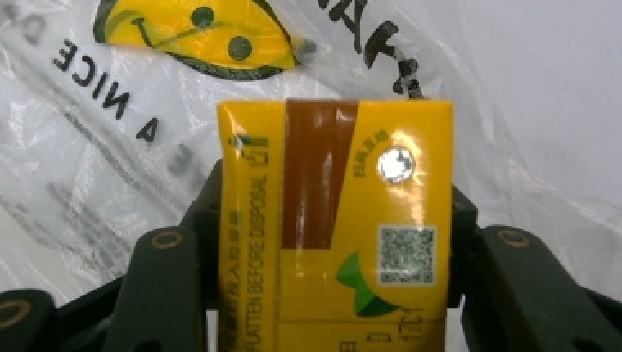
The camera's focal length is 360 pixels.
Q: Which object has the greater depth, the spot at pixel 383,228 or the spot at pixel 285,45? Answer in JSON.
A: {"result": "spot at pixel 285,45"}
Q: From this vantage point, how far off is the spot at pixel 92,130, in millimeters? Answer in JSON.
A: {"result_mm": 173}
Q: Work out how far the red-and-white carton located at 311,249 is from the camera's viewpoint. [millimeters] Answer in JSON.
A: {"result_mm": null}
